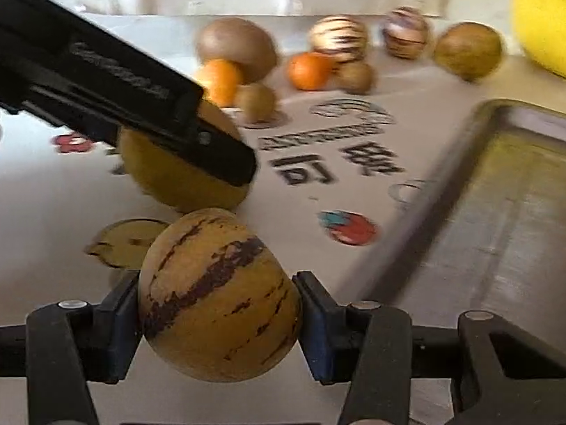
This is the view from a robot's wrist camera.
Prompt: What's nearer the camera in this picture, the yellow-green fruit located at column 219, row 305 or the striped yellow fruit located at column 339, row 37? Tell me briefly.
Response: Looks like the yellow-green fruit.

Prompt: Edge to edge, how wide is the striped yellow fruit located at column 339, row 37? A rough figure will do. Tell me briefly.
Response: 0.05 m or so.

